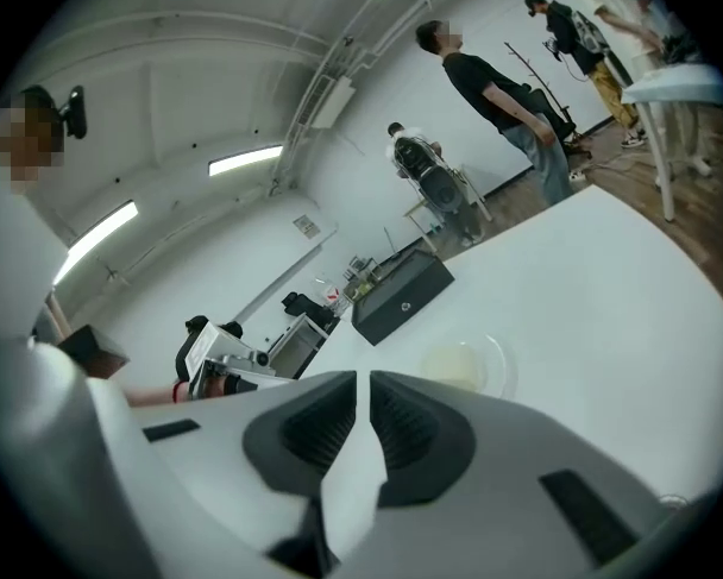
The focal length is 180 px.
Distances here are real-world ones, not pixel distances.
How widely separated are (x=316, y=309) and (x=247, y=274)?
4.267ft

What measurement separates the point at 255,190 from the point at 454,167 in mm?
3476

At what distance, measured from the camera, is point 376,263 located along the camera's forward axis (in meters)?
4.142

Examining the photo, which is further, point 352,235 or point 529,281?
point 352,235

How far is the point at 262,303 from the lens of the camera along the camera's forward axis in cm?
269.3

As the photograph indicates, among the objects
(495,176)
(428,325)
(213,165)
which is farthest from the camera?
(495,176)

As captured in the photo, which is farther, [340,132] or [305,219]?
[305,219]

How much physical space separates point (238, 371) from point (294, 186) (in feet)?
14.581

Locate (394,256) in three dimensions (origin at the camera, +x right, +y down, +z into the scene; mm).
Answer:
(717, -727, 3852)

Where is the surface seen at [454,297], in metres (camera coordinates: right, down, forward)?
(0.180, 0.017, 0.324)

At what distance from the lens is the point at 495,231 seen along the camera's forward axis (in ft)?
5.578

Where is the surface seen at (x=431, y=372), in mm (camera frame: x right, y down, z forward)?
(101, 122, 240)

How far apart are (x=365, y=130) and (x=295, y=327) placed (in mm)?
3282

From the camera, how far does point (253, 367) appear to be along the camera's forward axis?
0.662 ft

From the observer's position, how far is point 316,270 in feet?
11.231

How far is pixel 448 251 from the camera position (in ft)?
7.342

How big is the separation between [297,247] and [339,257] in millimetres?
916

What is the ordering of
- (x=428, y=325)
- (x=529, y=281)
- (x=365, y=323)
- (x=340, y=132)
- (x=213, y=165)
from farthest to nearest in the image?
(x=340, y=132) → (x=213, y=165) → (x=365, y=323) → (x=428, y=325) → (x=529, y=281)

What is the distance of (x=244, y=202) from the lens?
274.3 centimetres

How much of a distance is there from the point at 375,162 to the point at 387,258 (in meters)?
1.994

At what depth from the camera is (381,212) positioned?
3.308 m

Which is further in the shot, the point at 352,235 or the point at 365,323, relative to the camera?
the point at 352,235

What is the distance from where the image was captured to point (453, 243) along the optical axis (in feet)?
7.527
